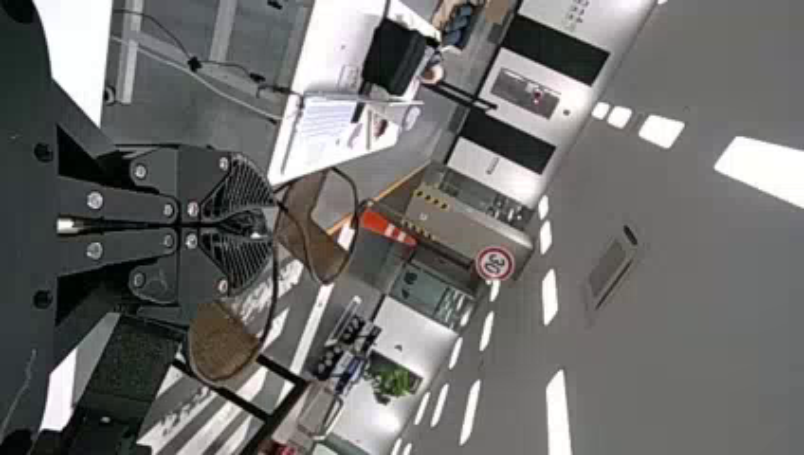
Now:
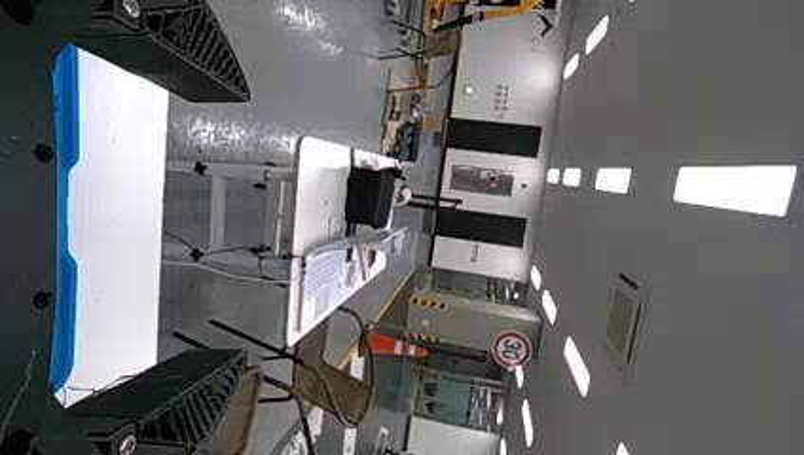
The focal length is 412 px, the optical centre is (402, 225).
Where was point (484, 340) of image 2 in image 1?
[473, 249]
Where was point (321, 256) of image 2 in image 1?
[323, 104]
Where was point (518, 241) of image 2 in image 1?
[539, 167]
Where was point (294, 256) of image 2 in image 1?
[293, 93]
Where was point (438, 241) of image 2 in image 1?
[461, 143]
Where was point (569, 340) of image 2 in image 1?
[552, 272]
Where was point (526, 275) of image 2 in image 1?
[534, 202]
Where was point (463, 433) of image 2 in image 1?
[427, 323]
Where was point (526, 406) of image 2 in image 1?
[490, 318]
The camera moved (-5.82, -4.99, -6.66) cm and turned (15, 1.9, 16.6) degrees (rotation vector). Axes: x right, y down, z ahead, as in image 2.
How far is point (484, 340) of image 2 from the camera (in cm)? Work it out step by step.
Match in image 1: (473, 249)
Lens distortion: small
Corrected for the turn = (473, 249) rotated by (-15, -1.9, -16.6) degrees = (482, 339)
Disparity in x = 482 - 484 = -2 px, too small to triangulate
Depth by eye: about 788.7 cm
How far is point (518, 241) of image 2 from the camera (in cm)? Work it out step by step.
Match in image 1: (539, 167)
Lens distortion: small
Corrected for the turn = (539, 167) rotated by (-15, -1.9, -16.6) degrees = (516, 240)
Disparity in x = 516 - 518 = -2 px, too small to triangulate
Depth by eye: about 990.4 cm
